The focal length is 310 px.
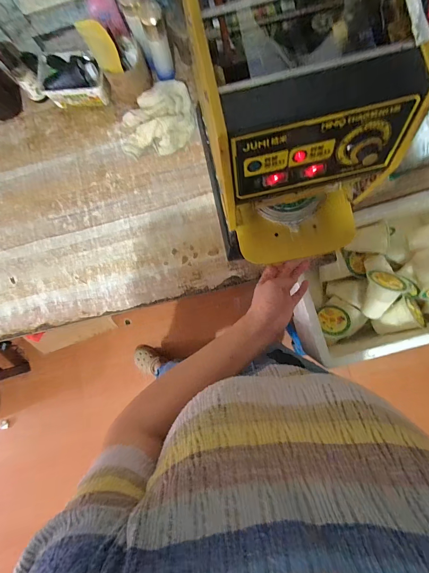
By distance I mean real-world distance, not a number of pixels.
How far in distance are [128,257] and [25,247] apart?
0.247 meters

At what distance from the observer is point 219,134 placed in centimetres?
29.4

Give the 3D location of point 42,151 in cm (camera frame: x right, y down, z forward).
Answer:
(-40.4, -31.6, 72.5)

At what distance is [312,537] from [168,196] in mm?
646

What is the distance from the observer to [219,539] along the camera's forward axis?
7.72 inches

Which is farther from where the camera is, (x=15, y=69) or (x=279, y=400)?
(x=15, y=69)

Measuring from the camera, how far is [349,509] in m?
0.198

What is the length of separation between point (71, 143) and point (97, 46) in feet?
0.746

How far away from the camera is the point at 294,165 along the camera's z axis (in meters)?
0.344

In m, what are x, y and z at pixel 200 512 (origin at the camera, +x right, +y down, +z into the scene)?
(-0.010, 0.155, 0.213)

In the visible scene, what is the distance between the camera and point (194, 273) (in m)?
0.682

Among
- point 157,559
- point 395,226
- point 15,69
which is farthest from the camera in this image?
point 395,226

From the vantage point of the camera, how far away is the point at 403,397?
132.4cm

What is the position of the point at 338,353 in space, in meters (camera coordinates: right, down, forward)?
(0.322, 0.173, 0.803)

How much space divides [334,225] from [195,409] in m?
0.366

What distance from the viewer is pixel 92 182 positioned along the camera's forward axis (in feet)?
2.345

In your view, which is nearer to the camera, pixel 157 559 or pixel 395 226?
pixel 157 559

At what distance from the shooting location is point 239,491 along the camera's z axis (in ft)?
0.721

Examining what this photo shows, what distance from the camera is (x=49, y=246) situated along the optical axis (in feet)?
2.323

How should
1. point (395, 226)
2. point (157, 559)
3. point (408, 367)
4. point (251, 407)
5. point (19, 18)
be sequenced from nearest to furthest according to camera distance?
point (157, 559) < point (251, 407) < point (19, 18) < point (395, 226) < point (408, 367)

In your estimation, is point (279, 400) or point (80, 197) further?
point (80, 197)

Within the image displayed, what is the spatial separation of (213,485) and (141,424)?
0.518ft

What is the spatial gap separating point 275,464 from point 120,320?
1.251 m
